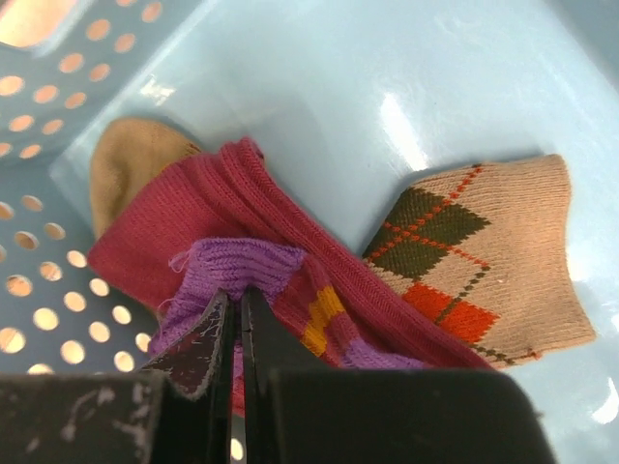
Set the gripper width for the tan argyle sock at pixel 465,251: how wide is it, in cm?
About 6.1 cm.
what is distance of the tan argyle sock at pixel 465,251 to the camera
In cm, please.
14.7 cm or so.
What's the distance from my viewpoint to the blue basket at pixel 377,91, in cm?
It's 15.4 cm away.
